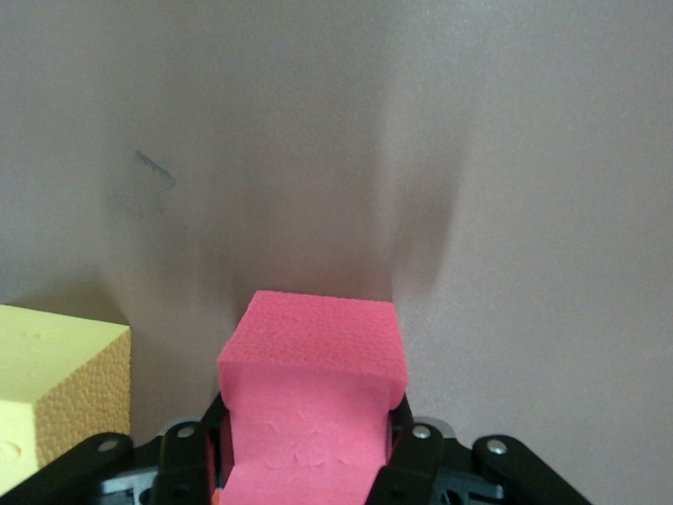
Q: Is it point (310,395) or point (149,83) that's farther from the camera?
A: point (149,83)
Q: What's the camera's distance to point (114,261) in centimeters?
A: roughly 17.8 centimetres
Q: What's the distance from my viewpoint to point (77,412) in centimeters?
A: roughly 15.7 centimetres
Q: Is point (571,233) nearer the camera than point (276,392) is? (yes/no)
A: no
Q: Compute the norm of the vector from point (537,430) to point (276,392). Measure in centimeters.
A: roughly 14.0 centimetres
